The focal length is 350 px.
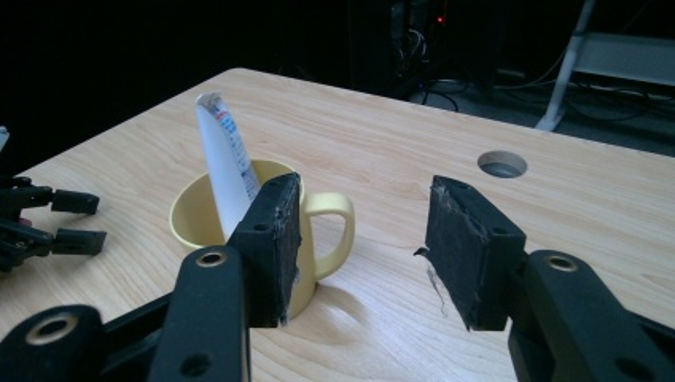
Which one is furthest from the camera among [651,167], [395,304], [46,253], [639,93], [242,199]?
[639,93]

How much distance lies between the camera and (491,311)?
78 millimetres

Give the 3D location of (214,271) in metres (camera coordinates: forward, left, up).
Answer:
(0.066, 0.023, -0.015)

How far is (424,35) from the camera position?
1750mm

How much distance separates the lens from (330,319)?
0.850ft

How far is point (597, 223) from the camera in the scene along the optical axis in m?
0.296

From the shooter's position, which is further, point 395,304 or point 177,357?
point 395,304

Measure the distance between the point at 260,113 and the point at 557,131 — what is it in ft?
4.763

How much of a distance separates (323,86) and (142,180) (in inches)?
12.08

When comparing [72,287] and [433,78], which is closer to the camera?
[72,287]

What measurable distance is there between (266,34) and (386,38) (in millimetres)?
498

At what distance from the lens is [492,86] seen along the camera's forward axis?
146.9 centimetres

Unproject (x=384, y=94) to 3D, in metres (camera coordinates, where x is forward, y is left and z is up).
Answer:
(1.634, -0.225, 0.454)

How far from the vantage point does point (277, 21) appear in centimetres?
135.7

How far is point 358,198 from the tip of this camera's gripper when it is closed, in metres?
0.244

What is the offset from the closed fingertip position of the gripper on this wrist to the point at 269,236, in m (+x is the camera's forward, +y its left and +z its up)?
(-0.039, 0.023, -0.003)

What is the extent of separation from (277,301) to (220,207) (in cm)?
15.0

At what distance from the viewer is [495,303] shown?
0.077 m

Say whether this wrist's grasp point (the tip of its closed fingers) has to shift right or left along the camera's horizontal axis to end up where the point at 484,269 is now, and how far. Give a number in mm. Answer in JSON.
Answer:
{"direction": "right", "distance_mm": 23}

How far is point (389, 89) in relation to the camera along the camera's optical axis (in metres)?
1.631

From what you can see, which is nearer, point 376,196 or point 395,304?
point 395,304

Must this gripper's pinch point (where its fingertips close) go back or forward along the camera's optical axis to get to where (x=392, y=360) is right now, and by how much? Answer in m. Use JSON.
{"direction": "forward", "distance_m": 0.119}

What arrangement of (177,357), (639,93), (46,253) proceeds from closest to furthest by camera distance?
1. (177,357)
2. (46,253)
3. (639,93)

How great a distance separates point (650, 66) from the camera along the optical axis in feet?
3.914

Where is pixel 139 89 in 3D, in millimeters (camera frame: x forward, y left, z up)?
(954, 548, 280)

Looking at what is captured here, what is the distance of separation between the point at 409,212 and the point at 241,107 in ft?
1.138

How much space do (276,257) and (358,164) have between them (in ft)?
1.081
